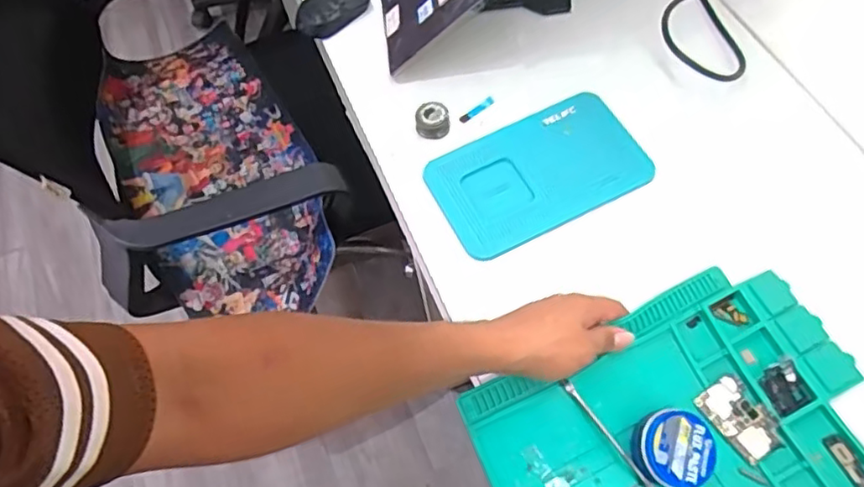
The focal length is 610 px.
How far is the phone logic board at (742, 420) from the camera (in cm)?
53.6
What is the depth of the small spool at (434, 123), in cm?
71.2
